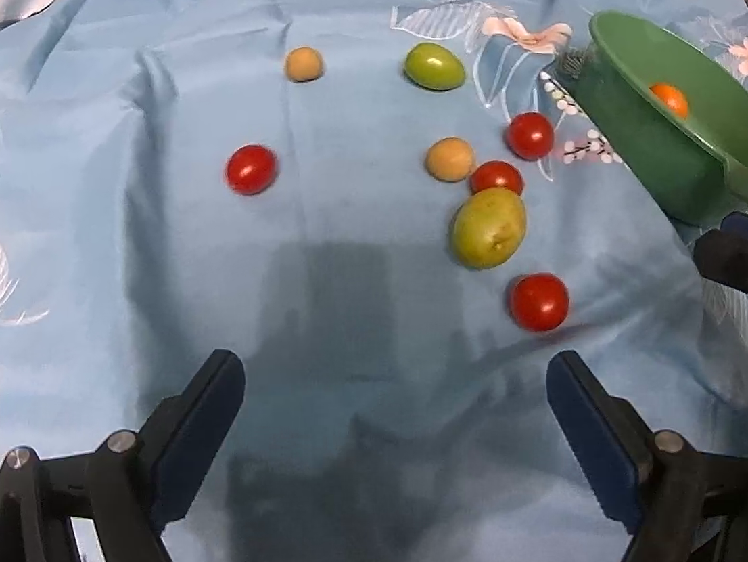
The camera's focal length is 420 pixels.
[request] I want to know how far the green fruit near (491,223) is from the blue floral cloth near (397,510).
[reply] 132 mm
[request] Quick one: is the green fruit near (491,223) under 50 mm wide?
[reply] yes
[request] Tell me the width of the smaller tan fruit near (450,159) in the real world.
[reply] 28 mm
